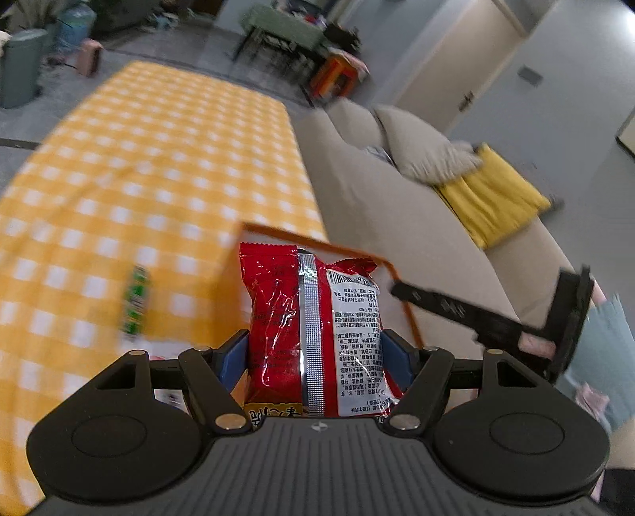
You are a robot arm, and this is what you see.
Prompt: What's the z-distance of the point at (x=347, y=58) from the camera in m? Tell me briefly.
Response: About 2.24 metres from the camera.

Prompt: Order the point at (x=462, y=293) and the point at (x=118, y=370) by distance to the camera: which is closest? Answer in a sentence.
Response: The closer one is the point at (x=118, y=370).

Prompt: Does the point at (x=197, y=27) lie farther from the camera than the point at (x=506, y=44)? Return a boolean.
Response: true

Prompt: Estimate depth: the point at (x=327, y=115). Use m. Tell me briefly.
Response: Estimated at 1.18 metres.

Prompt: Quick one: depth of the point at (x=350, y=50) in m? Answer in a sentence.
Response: It's 2.62 metres away.

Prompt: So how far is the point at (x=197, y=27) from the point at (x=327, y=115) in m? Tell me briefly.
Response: About 4.04 metres, straight-line.

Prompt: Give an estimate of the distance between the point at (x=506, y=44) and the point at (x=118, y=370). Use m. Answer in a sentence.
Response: The distance is about 3.36 metres.

